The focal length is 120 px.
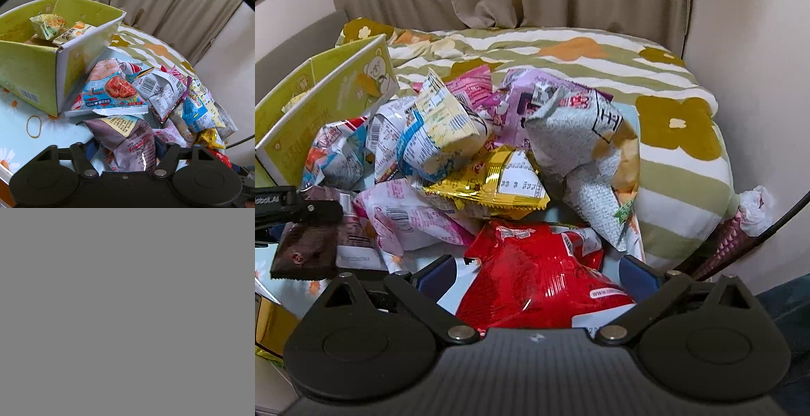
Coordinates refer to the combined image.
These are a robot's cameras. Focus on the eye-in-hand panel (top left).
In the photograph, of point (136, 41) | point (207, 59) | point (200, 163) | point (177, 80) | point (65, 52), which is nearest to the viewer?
point (200, 163)

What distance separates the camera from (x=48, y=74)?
9.1 cm

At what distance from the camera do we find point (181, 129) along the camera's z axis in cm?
19.1

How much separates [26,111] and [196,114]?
0.274 meters

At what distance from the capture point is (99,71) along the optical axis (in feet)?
0.494

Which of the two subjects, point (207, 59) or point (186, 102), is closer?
point (186, 102)

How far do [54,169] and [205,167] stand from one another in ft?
0.303

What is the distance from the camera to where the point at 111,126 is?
112mm

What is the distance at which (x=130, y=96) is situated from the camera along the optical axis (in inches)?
5.49

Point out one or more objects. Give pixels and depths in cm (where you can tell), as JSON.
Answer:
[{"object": "pale flower-printed tabletop", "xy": [14, 124]}, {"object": "yellow-green cardboard box", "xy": [31, 67], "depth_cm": 8.3}, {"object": "mauve crinkled foil snack packet", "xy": [127, 142], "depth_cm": 10.9}]

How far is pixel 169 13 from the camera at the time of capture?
894 mm

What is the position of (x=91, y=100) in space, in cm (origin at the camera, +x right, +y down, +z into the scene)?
(-4.3, -1.4, 14.1)

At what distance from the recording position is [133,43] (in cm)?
76.1

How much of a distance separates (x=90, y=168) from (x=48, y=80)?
91mm

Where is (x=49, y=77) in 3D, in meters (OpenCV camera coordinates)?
(-0.074, -0.033, 0.094)

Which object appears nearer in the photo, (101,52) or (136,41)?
(101,52)

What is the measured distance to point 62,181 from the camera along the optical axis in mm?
48

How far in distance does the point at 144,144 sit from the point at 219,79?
1142mm
